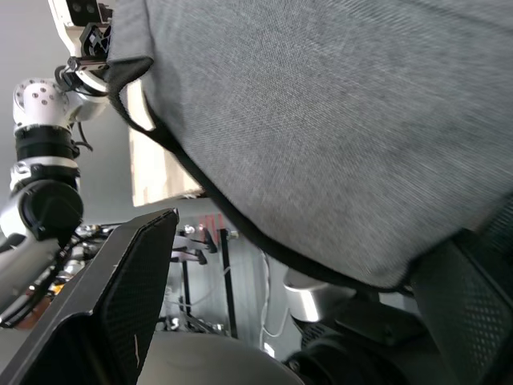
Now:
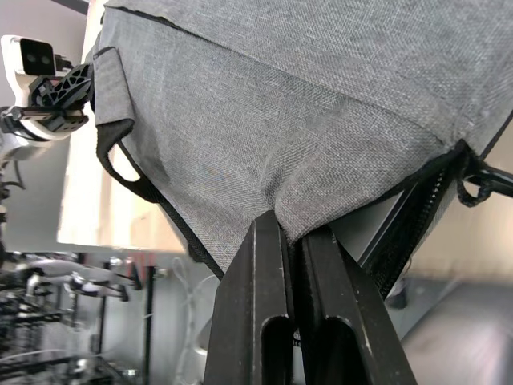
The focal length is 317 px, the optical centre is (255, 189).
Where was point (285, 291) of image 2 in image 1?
on the gripper
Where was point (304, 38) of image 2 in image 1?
out of view
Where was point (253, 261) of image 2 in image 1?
on the gripper
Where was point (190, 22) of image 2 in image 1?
out of view
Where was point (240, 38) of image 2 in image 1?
out of view
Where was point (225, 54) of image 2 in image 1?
out of view
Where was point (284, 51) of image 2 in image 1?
out of view
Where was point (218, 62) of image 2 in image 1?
out of view
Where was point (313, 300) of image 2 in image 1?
on the gripper
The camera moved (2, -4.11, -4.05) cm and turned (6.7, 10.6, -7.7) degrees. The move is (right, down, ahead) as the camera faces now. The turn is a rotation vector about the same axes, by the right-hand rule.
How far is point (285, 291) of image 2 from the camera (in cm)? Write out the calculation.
Match in image 1: it moves with the camera, so can't triangulate
Depth ≈ 6.1 cm
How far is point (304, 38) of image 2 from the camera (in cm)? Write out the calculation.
Match in image 1: out of view, so can't triangulate
Depth ≈ 9.5 cm
